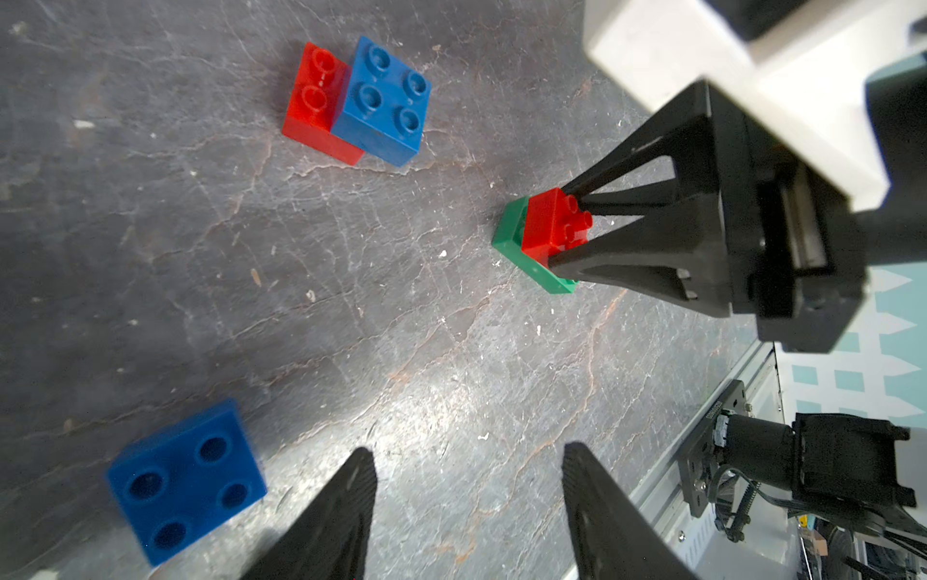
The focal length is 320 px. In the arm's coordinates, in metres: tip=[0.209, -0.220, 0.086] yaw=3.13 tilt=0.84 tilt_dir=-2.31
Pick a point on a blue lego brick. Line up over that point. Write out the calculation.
Blue lego brick: at (185, 478)
Going straight down, the gripper lands at: (373, 411)
Error right in the image ≈ -0.067 m
Error up in the image ≈ -0.005 m
Image right, in the arm's axes = (cos(yaw), sin(yaw)) = (cos(3.13), sin(3.13)) = (-1.000, 0.012)
Image up, in the arm's axes = (-sin(yaw), cos(yaw)) = (-0.012, -1.000)
Move = error right × image right + error up × image up = -0.067 × (-1.000, 0.012) + (-0.005) × (-0.012, -1.000) = (0.067, 0.004) m
New position = tip + move = (0.209, -0.220) + (0.067, 0.004) = (0.276, -0.216) m
Length of the move = √(0.067² + 0.004²) = 0.067 m
Lined up already (within 0.02 m)? 0.067 ≥ 0.02, so no
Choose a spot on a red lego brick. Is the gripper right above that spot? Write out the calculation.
Red lego brick: at (323, 71)
Going straight down, the gripper lands at: (373, 411)
Error right in the image ≈ -0.036 m
Error up in the image ≈ 0.132 m
Image right, in the arm's axes = (cos(yaw), sin(yaw)) = (cos(3.13), sin(3.13)) = (-1.000, 0.012)
Image up, in the arm's axes = (-sin(yaw), cos(yaw)) = (-0.012, -1.000)
Move = error right × image right + error up × image up = -0.036 × (-1.000, 0.012) + 0.132 × (-0.012, -1.000) = (0.034, -0.132) m
New position = tip + move = (0.209, -0.220) + (0.034, -0.132) = (0.243, -0.352) m
Length of the move = √(0.034² + (-0.132)²) = 0.136 m
Lined up (within 0.02 m)? 0.136 ≥ 0.02, so no
